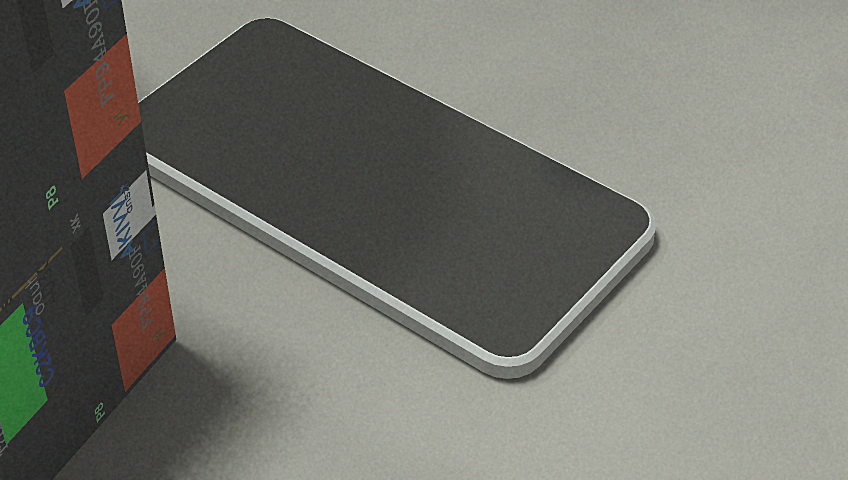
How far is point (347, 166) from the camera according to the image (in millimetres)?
493

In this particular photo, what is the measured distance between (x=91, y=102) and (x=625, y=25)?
228 millimetres

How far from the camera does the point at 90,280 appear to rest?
0.405 metres

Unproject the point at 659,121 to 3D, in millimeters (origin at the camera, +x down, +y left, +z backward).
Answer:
(-37, -73, -519)

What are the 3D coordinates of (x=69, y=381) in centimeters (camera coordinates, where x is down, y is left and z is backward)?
(3.5, 8.7, -41.3)

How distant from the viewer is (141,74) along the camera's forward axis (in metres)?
0.535

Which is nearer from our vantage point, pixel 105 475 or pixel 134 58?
pixel 105 475

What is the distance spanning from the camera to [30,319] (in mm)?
387

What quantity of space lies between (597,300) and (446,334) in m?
0.045

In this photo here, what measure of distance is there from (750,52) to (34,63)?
0.267 m

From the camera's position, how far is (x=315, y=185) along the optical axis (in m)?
0.487

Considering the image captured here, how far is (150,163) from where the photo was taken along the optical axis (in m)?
0.496

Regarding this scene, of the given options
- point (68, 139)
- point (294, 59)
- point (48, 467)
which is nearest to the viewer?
point (68, 139)

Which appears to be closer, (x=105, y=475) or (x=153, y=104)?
(x=105, y=475)

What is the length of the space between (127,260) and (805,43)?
0.805 feet

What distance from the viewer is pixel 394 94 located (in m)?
0.515

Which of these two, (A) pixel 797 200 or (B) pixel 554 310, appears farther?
(A) pixel 797 200

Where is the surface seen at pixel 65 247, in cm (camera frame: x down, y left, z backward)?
(0.2, 8.3, -39.0)

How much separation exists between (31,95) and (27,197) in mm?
25

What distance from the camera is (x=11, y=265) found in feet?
1.222

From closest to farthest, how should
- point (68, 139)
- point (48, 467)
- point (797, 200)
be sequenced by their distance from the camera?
point (68, 139) < point (48, 467) < point (797, 200)

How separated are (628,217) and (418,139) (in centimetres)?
6.8

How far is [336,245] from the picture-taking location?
1.543 feet
